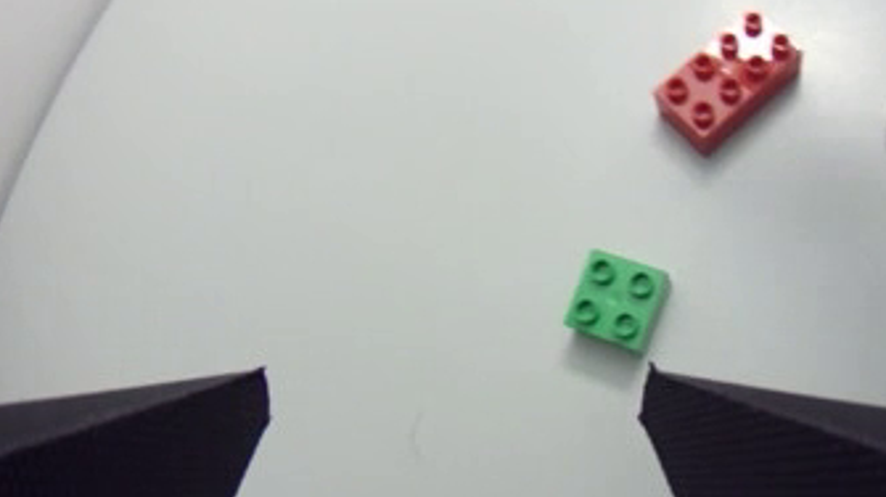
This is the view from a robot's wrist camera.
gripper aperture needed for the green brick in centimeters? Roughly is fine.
3
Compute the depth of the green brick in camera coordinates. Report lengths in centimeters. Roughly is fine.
22
